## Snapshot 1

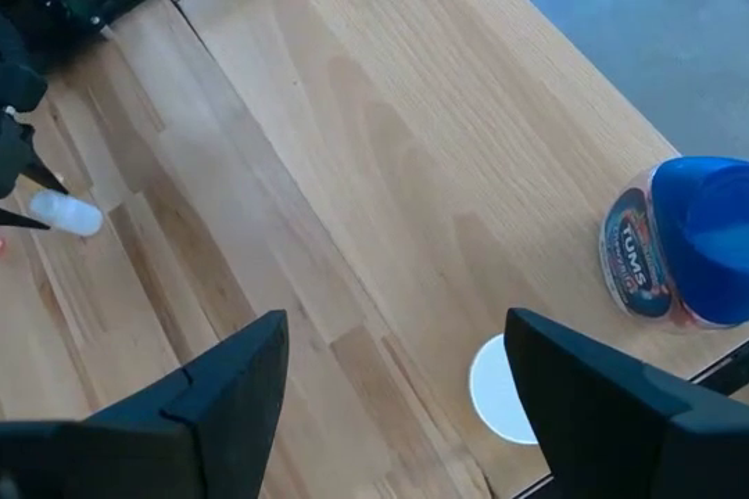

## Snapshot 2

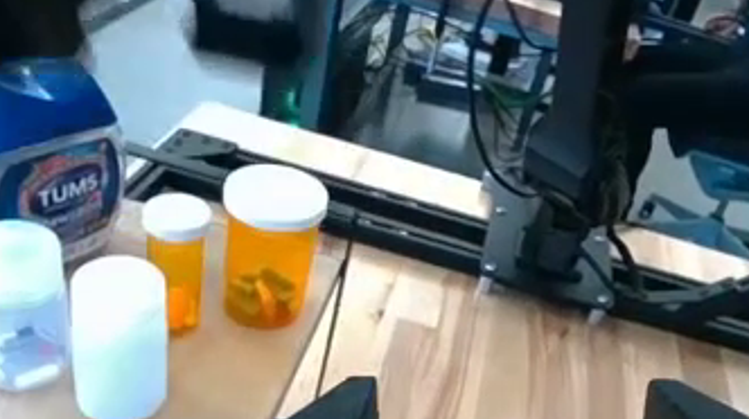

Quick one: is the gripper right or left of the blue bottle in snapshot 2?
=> Right.
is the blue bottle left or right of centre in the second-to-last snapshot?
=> Right.
